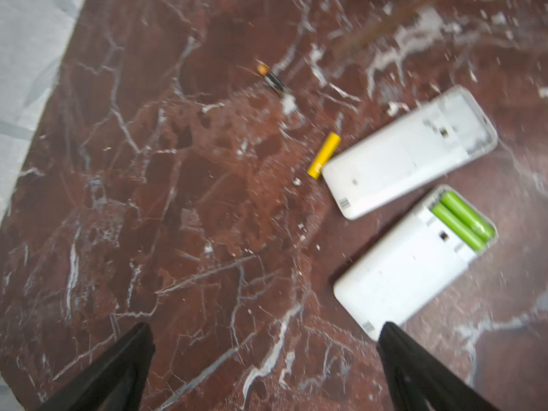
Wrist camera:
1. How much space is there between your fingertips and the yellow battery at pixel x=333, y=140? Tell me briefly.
It measures 17.6 centimeters.
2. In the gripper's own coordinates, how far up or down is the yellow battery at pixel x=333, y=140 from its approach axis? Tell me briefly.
Shift 4.0 centimeters up.
